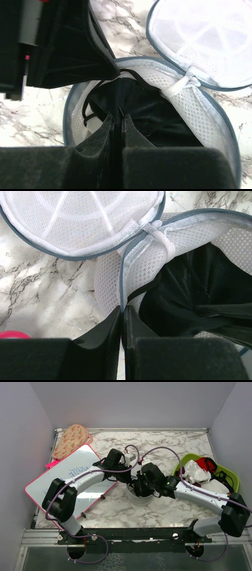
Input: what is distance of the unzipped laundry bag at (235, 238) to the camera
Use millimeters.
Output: About 153 millimeters.
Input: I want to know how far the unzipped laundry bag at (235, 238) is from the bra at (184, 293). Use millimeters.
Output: About 72 millimeters.
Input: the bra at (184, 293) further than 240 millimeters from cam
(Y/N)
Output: N.
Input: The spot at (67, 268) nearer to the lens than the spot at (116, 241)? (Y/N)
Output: N.
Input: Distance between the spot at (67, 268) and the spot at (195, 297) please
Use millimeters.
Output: About 148 millimeters.
